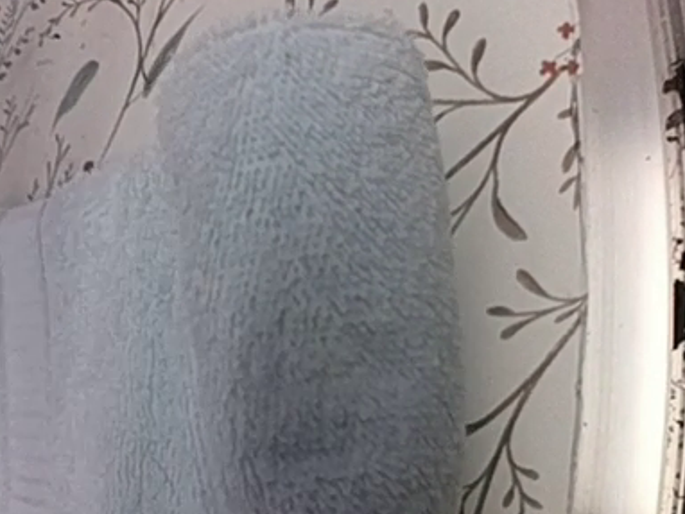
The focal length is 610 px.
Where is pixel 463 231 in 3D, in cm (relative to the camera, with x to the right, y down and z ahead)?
(2.5, -0.5, 12.4)

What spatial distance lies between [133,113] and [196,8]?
3.7 centimetres

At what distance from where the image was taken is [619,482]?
0.106 metres

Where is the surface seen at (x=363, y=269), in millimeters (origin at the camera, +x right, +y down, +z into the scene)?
(3, 2, 94)

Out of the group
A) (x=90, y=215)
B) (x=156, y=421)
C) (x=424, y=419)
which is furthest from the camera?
(x=90, y=215)

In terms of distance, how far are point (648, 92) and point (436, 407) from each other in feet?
0.288

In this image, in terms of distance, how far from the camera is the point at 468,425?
115mm

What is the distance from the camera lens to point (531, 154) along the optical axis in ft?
0.399

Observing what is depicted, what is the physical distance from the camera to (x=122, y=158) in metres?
0.169

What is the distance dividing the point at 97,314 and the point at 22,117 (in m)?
0.088

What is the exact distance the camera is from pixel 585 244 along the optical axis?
113 mm

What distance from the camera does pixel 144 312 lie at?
6.19 inches

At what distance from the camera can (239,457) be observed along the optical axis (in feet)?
0.293

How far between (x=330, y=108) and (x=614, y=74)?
0.223 feet

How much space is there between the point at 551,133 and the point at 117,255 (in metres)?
0.118

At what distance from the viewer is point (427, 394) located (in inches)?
3.63

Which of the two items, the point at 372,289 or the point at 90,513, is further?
the point at 90,513

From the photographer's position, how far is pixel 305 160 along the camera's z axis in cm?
9.7

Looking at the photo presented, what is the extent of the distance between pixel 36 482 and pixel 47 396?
0.028 metres

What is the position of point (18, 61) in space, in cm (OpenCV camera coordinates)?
(-12.6, -7.8, 20.9)

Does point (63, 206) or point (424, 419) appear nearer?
point (424, 419)

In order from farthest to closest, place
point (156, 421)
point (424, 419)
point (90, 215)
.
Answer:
point (90, 215) → point (156, 421) → point (424, 419)

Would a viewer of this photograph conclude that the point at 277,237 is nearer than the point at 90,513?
Yes
